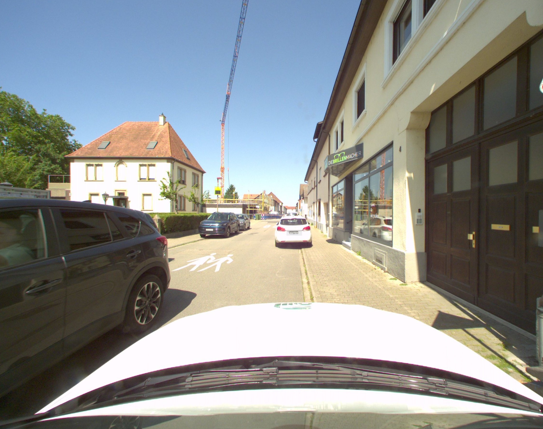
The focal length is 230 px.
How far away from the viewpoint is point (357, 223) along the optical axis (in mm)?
9240

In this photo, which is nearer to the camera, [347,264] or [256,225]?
[347,264]

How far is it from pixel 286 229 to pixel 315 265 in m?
3.83

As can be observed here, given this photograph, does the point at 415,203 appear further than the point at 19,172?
No

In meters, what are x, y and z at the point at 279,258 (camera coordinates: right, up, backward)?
(0.33, -1.56, -8.44)

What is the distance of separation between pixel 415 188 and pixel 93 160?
3434cm

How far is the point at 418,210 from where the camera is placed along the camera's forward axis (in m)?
4.73

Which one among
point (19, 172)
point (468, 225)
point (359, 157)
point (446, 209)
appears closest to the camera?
point (468, 225)

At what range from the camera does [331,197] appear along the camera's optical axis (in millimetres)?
14794

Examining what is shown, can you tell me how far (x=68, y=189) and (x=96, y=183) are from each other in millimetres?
4509

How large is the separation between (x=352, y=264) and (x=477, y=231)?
3597 millimetres

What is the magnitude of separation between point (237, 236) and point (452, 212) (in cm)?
1341

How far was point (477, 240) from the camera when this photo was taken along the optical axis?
3.33m

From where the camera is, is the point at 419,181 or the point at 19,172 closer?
the point at 419,181

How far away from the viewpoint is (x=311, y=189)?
3071 centimetres

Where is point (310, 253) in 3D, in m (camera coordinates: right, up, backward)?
(1.57, -1.53, -9.02)

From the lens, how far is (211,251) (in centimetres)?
988

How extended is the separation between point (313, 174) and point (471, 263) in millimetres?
26374

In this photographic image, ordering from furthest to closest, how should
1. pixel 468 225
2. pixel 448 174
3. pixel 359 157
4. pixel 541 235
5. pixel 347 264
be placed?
1. pixel 359 157
2. pixel 347 264
3. pixel 448 174
4. pixel 468 225
5. pixel 541 235

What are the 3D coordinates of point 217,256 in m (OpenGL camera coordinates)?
(-1.90, -1.49, -8.58)

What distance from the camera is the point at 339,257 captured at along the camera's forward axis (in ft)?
25.6

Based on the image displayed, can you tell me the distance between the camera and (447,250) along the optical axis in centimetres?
407

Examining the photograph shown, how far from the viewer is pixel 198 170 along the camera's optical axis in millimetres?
35652
